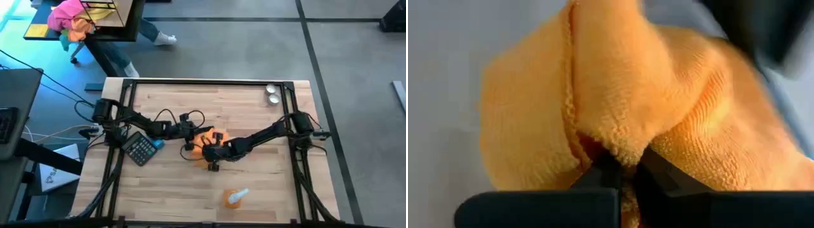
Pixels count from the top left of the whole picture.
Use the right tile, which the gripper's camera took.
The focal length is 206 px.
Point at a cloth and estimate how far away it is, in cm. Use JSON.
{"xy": [617, 95], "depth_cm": 8.3}
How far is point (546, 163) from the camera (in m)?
0.088
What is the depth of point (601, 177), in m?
0.065
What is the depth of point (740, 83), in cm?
13.2
